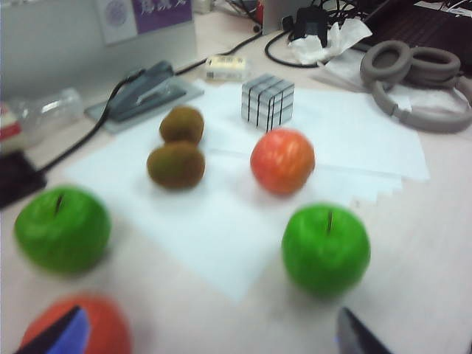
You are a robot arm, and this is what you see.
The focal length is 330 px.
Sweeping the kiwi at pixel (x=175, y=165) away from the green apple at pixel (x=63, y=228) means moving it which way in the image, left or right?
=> right
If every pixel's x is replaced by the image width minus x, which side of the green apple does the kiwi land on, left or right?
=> left
